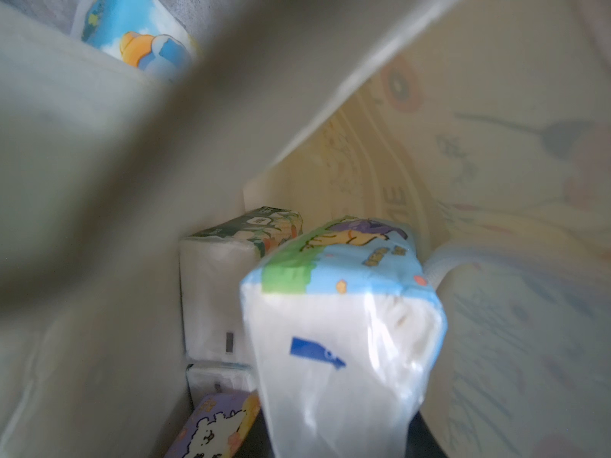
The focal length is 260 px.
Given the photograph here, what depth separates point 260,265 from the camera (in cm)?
5.9

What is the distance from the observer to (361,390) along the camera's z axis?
0.187ft

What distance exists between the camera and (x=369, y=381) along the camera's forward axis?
0.185 ft

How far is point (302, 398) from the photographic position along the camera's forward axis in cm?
6.0

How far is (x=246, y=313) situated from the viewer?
0.058 meters
